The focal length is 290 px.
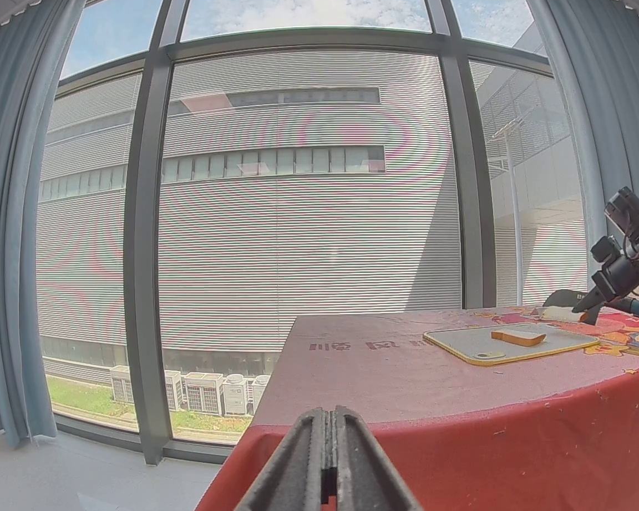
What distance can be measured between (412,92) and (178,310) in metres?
1.470

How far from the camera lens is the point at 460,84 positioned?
3.704 feet

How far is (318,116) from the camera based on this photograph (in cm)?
123.8

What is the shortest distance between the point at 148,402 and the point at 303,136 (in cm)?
136.7

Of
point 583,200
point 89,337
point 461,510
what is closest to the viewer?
point 461,510

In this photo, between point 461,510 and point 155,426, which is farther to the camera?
point 155,426

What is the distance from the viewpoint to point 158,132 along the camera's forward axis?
122.3 centimetres

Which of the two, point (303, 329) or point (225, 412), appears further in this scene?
point (225, 412)

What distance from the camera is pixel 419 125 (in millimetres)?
1223

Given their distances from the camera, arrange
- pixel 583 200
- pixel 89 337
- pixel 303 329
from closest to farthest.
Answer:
pixel 303 329, pixel 583 200, pixel 89 337

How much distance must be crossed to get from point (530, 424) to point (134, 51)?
199.5cm

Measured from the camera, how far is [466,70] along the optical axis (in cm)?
112.4

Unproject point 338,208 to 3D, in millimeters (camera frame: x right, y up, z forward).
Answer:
(81, 196, 1221)

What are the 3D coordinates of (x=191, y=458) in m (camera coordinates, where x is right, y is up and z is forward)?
(-0.614, -0.963, 1.136)

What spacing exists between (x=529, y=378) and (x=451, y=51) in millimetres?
1468

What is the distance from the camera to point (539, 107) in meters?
1.184

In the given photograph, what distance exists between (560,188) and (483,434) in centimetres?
150.0

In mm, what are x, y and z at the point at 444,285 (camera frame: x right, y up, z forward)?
(539, -127, 1194)

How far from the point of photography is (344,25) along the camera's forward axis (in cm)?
124.4

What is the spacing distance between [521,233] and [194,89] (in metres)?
1.691

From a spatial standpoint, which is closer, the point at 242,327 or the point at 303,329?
the point at 303,329

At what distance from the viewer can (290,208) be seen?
4.023 ft

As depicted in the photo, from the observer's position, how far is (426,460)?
0.634 feet
